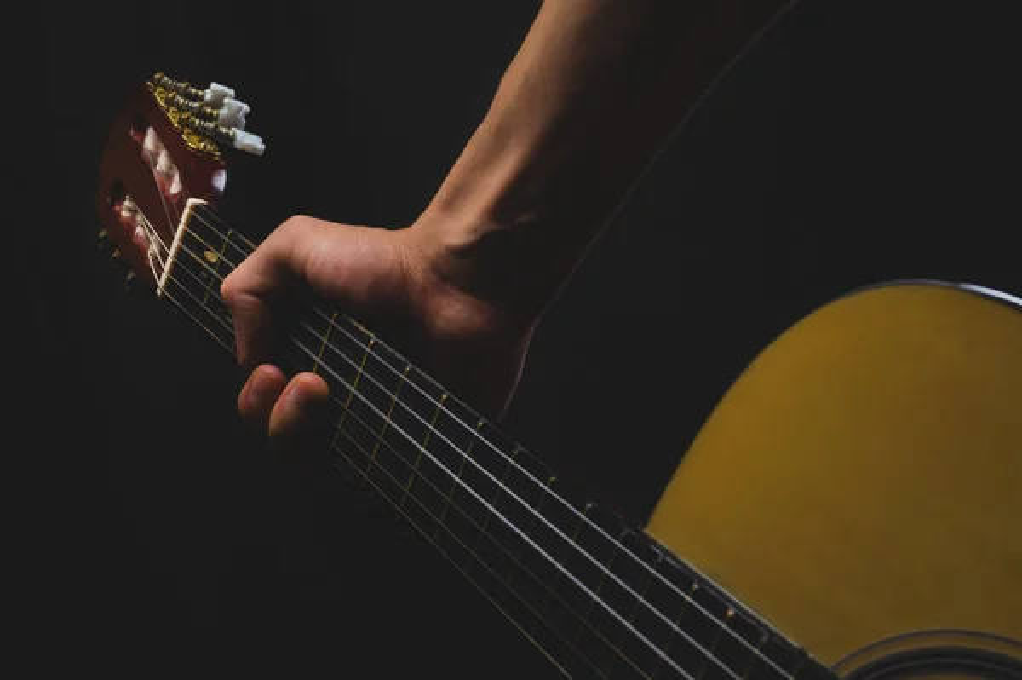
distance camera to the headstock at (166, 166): 0.47 metres
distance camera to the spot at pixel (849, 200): 0.50 metres
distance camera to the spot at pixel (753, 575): 0.37 metres
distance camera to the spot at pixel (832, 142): 0.51 metres
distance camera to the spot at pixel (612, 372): 0.58 metres
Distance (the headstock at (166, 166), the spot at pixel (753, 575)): 0.32 metres
